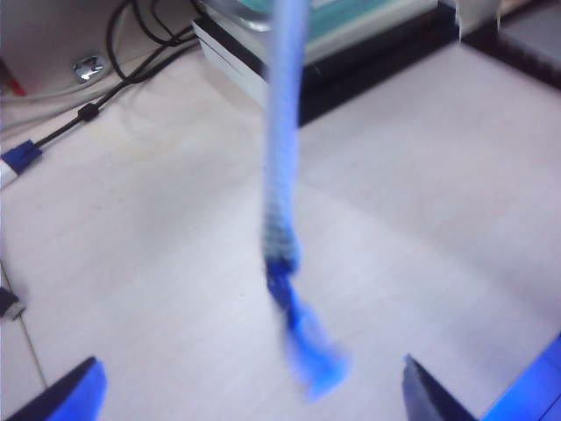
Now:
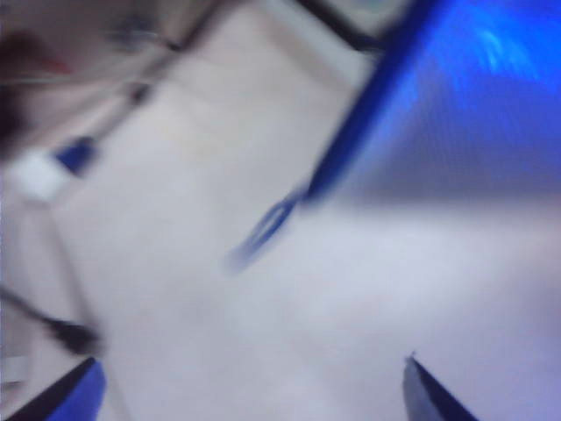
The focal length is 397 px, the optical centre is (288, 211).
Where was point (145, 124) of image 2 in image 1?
[89, 134]
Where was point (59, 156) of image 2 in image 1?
[2, 157]
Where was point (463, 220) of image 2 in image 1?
[345, 206]
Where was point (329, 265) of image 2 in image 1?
[240, 238]
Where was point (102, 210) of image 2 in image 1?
[38, 200]
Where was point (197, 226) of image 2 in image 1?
[128, 212]
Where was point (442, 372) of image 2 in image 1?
[324, 311]
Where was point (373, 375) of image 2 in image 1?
[271, 317]
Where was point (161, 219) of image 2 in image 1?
[95, 206]
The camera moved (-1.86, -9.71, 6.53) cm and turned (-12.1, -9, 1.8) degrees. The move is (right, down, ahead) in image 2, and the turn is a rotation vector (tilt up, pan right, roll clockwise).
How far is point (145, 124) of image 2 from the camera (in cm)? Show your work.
Match in image 1: (89, 134)
Lens distortion: small
With the camera's turn undone = (89, 134) rotated by (12.1, 9, -1.8) degrees = (149, 56)
Disparity in y = 56 − 124 = -68 px
Pixels from centre = 56 − 211 = -155 px
Depth = (focal length × move down − pixels from centre × move ahead) / disparity = (397 × (-9.71) − (-155) × 6.53) / (-68) = (-3854.87 − (-1012.15)) / (-68) = -2842.72 / (-68) = 41.8 cm
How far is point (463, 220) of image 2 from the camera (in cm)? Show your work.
Match in image 1: (345, 206)
Lens distortion: small
With the camera's turn undone = (345, 206) rotated by (12.1, 9, -1.8) degrees = (412, 116)
Disparity in y = 116 − 220 = -104 px
Pixels from centre = 116 − 211 = -95 px
Depth = (focal length × move down − pixels from centre × move ahead) / disparity = (397 × (-9.71) − (-95) × 6.53) / (-104) = (-3854.87 − (-620.35)) / (-104) = -3234.52 / (-104) = 31.1 cm
